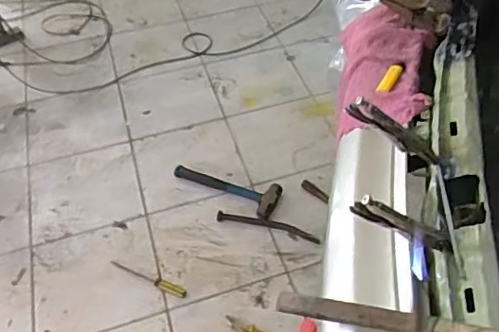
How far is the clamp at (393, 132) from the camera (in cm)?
75.1
